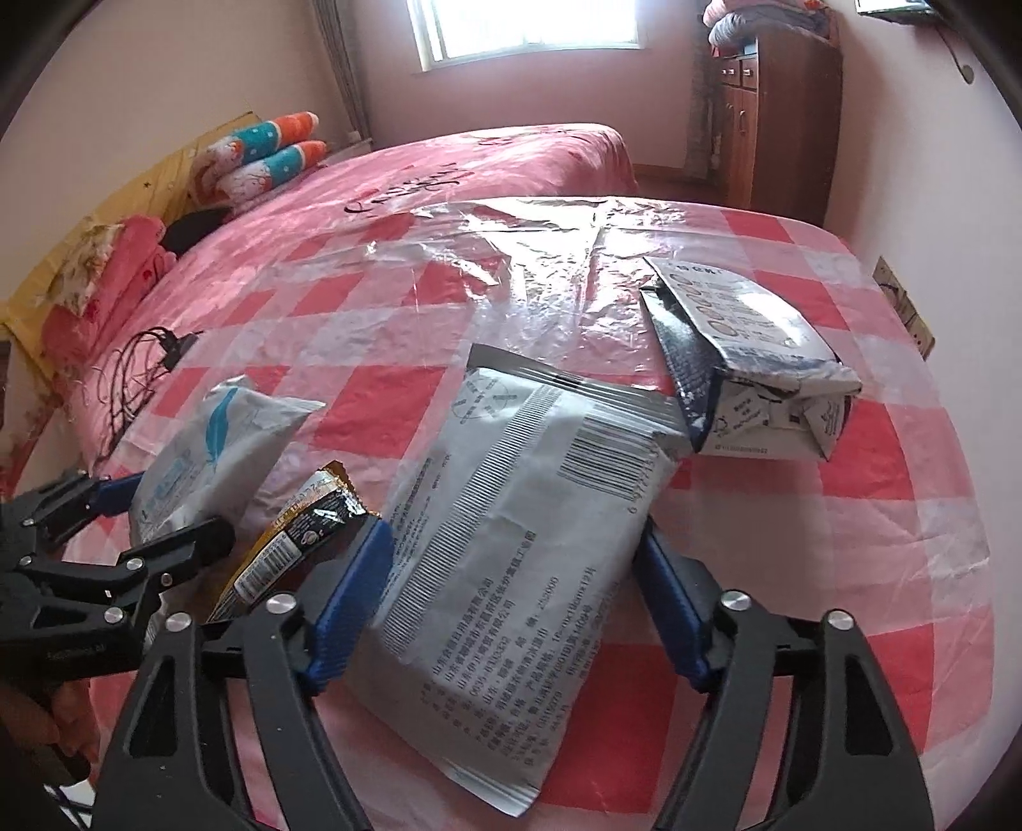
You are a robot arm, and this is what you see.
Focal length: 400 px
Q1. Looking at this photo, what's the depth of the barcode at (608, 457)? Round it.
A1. Roughly 11 cm.

